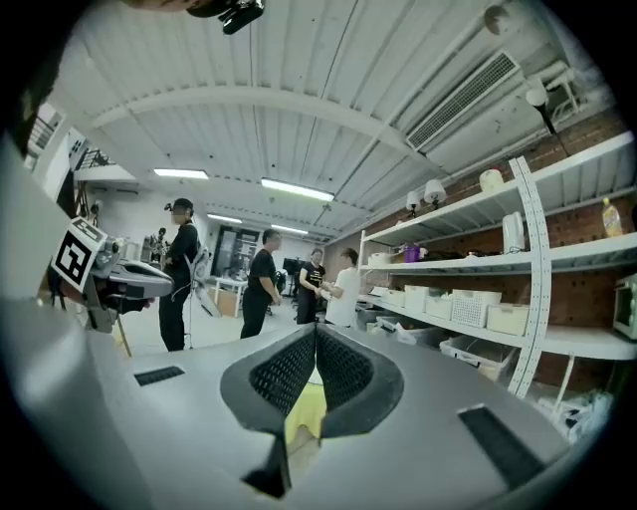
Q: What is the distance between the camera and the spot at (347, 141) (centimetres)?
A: Maybe 165.3 centimetres.
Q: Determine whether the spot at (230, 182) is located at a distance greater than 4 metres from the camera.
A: no
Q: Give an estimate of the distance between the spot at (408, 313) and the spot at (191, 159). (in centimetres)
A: approx 407.2 centimetres
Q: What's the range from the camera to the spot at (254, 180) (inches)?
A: About 111.9 inches from the camera.
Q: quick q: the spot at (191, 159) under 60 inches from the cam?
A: no
